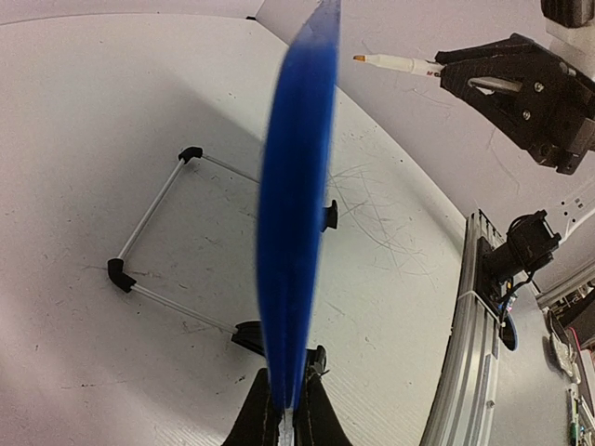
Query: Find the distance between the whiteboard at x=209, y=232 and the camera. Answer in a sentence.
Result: The distance from the camera to the whiteboard at x=209, y=232 is 26.6 centimeters.
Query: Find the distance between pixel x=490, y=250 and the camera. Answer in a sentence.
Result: The distance from the camera to pixel x=490, y=250 is 55.9 centimeters.
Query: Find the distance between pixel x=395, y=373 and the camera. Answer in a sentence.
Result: The distance from the camera to pixel x=395, y=373 is 28.0 centimeters.
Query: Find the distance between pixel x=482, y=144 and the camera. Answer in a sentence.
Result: The distance from the camera to pixel x=482, y=144 is 59.6 centimeters.
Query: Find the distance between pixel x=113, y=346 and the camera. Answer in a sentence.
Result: The distance from the camera to pixel x=113, y=346 is 17.0 centimeters.
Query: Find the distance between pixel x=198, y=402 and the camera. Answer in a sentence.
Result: The distance from the camera to pixel x=198, y=402 is 17.7 centimeters.
